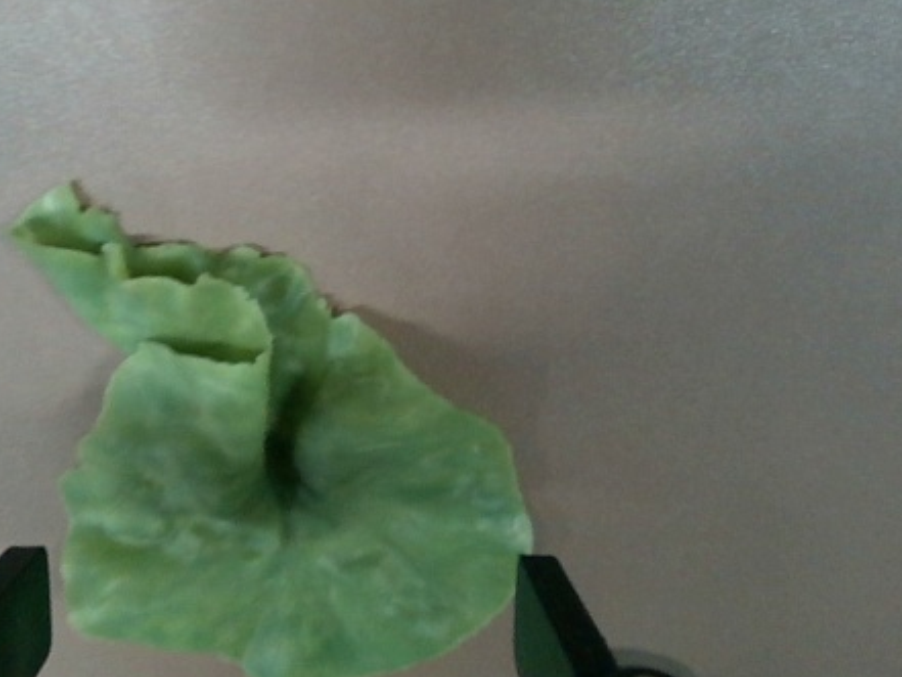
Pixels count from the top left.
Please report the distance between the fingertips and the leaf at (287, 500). 2.8 centimetres
